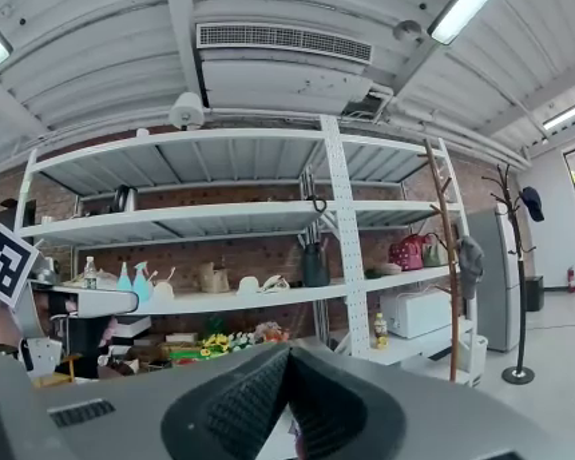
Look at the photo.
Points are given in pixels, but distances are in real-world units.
Quick check: how far is point [361, 213] from point [288, 285]?
68cm

What distance separates point [155, 83] from the camera?
151cm

Which sits closer to the camera, point [246, 110] or point [361, 213], in this frame?
point [361, 213]

What is the depth value of point [363, 202]?
104cm

What's the camera depth reading for point [269, 159]?
133cm

whats closer to the camera point [173, 252] or point [288, 285]
point [288, 285]

distance point [173, 252] and point [246, 110]
131cm

What's the length of the vector from point [269, 159] to point [155, 83]?
145cm

